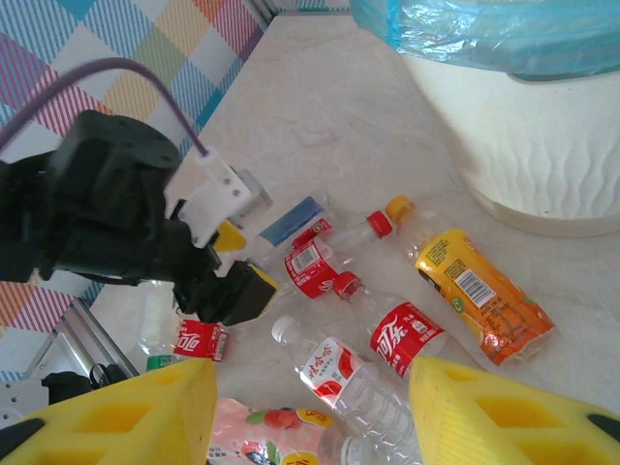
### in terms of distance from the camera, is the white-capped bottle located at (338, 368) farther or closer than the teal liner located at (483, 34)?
Farther.

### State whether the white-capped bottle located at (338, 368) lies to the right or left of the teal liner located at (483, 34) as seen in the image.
Left.

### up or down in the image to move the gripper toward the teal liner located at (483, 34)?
Up.

